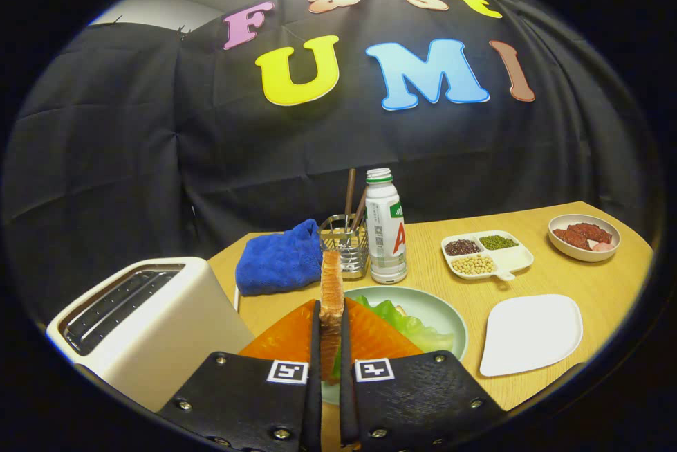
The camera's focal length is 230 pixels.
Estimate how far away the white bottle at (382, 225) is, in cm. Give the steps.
Physical size ≈ 5.8 cm
Endpoints: (367, 227), (404, 224)
Apparent size = √((404 − 367)² + (227 − 224)²) = 37 px
Distance = focal length × physical size ÷ apparent size = 230 × 5.8 ÷ 37 = 36.1 cm
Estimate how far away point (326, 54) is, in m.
0.606
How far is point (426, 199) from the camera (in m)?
0.678
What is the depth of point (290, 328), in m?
0.099
